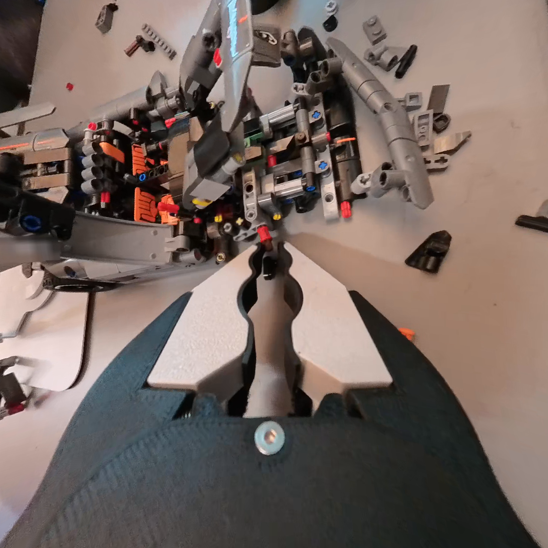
the grey curved panel assembly @ [233, 60] depth from viewpoint	3.1 in
the grey curved panel assembly @ [233, 60] ↔ the grey arched beam @ [389, 122] distance	3.2 in
measured distance the point at [282, 65] to the point at [319, 102]	2.1 in
the point at [44, 530]/the point at [190, 244] farther from lens	the point at [190, 244]
Distance (the point at [222, 339], the point at [45, 344])	10.4 in
the grey arched beam @ [389, 122] depth value	4.6 in
the point at [45, 344] distance from viewpoint	9.2 in
